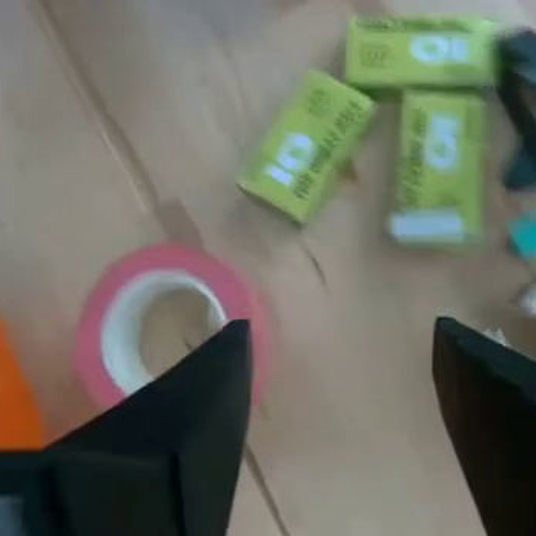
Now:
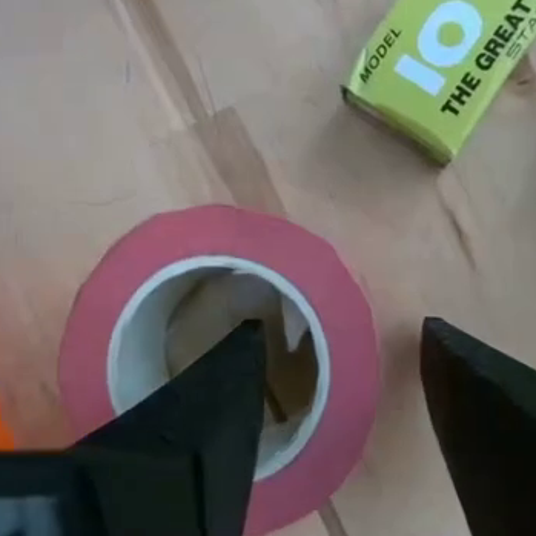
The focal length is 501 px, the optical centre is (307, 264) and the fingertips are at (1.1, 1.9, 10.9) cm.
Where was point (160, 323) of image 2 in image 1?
[136, 320]
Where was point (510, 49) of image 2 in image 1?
[329, 161]
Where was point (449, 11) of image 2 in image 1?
[294, 139]
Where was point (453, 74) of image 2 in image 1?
[299, 175]
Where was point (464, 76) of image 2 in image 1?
[305, 176]
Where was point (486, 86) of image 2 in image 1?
[317, 182]
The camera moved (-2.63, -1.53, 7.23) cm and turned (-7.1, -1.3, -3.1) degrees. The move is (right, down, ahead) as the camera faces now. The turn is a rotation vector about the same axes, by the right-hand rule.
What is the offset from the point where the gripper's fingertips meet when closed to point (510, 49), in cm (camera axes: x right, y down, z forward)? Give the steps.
Match in image 1: (329, 161)
Lens distortion: small
Corrected for the turn = (329, 161) rotated by (7.1, 1.3, 3.1) degrees = (349, 96)
Shift in x = 349 - 510 = -161 px
Pixels from centre = 349 - 307 = 42 px
Depth = (focal length * move right - pixels from centre * move ahead) / shift = (501 * (-2.63) - 42 * 7.23) / (-161) = (-1317.63 - 303.66) / (-161) = -1621.29 / (-161) = 10.1 cm
Right of the camera = (x - centre x) * depth / focal length = (510 - 307) * 10.1 / 501 = 4.1 cm
Down from the camera = (y - centre y) * depth / focal length = (49 - 264) * 10.1 / 501 = -4.3 cm
Offset = (right, down, depth) - fingertips = (4.1, -4.3, 10.1) - (1.1, 1.9, 10.9) = (3.0, -6.2, -0.8) cm
Between the fingers? no
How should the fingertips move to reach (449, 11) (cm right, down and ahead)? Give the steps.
Match in image 1: (294, 139)
Lens distortion: small
Corrected for the turn = (294, 139) rotated by (7.1, 1.3, 3.1) degrees = (314, 70)
Shift in x = 314 - 449 = -135 px
Pixels from centre = 314 - 307 = 7 px
Depth = (focal length * move right - pixels from centre * move ahead) / shift = (501 * (-2.63) - 7 * 7.23) / (-135) = (-1317.63 - 50.61) / (-135) = -1368.24 / (-135) = 10.1 cm
Right of the camera = (x - centre x) * depth / focal length = (449 - 307) * 10.1 / 501 = 2.9 cm
Down from the camera = (y - centre y) * depth / focal length = (11 - 264) * 10.1 / 501 = -5.1 cm
Offset = (right, down, depth) - fingertips = (2.9, -5.1, 10.1) - (1.1, 1.9, 10.9) = (1.8, -7.0, -0.8) cm
Between the fingers? no
